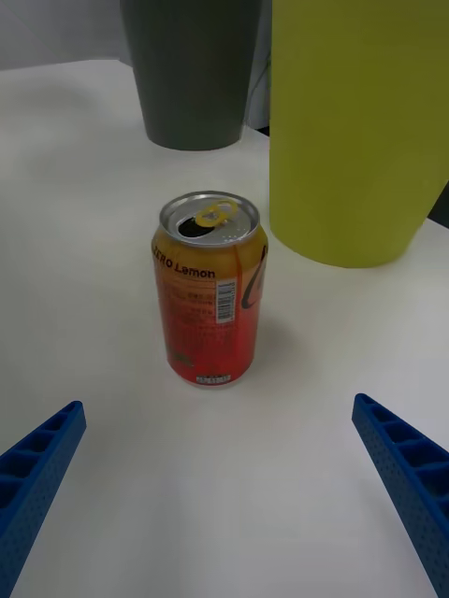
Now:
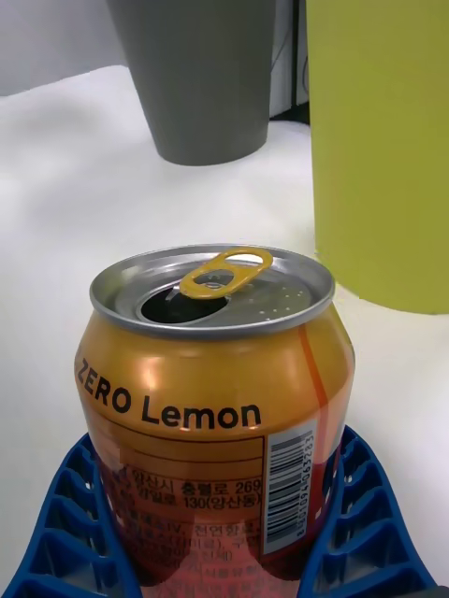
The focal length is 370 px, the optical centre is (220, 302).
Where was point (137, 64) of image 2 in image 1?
[140, 59]
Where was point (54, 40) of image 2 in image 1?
[52, 25]
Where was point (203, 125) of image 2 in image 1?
[189, 117]
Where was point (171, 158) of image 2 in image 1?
[160, 142]
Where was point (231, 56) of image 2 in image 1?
[217, 65]
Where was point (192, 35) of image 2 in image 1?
[188, 43]
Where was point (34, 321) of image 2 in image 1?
[40, 247]
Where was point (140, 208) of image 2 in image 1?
[130, 177]
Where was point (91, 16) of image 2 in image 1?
[90, 9]
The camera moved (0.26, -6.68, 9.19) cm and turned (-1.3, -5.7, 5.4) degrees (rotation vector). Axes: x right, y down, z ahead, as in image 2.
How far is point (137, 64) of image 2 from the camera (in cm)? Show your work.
Same point in image 1: (140, 59)
Lens distortion: small
Corrected for the turn = (140, 59) rotated by (1.3, 5.7, -5.4) degrees = (154, 59)
Parallax in x = 154 - 137 = 17 px
Pixels from centre = 154 - 220 = -66 px
Depth = (focal length * move right - pixels from centre * move ahead) / parallax = (370 * 0.26 - (-66) * 9.19) / 17 = (96.2 - (-606.54)) / 17 = 702.74 / 17 = 41.3 cm
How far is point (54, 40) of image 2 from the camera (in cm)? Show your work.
Same point in image 1: (52, 25)
Lens distortion: too large to triangulate
Estimated depth: about 112.6 cm
